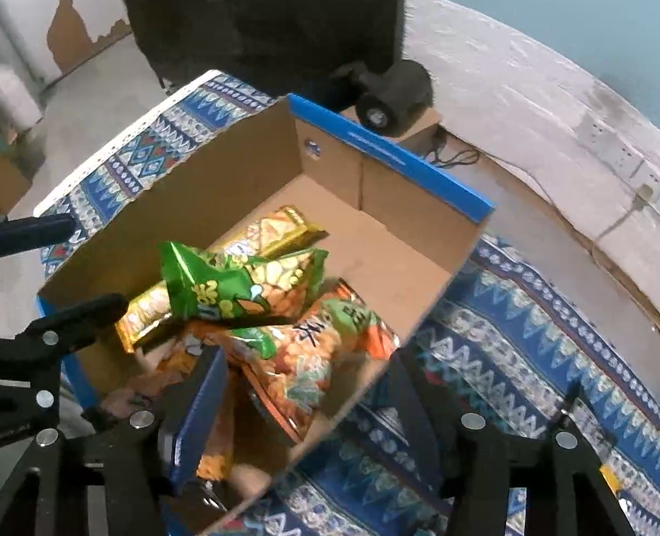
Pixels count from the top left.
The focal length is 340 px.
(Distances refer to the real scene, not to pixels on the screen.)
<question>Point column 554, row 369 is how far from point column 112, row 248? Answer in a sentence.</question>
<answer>My estimate is 423 millimeters.</answer>
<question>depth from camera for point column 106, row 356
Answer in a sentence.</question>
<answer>The camera is 262 millimeters from point column 106, row 356.</answer>
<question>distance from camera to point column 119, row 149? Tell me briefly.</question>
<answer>Somewhere near 432 millimeters.</answer>
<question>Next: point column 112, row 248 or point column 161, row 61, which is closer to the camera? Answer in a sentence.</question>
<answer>Point column 112, row 248 is closer to the camera.</answer>
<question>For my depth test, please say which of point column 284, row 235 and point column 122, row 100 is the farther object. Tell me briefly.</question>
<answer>Point column 122, row 100, by depth.</answer>
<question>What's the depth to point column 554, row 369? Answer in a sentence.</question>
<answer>The camera is 271 millimeters from point column 554, row 369.</answer>
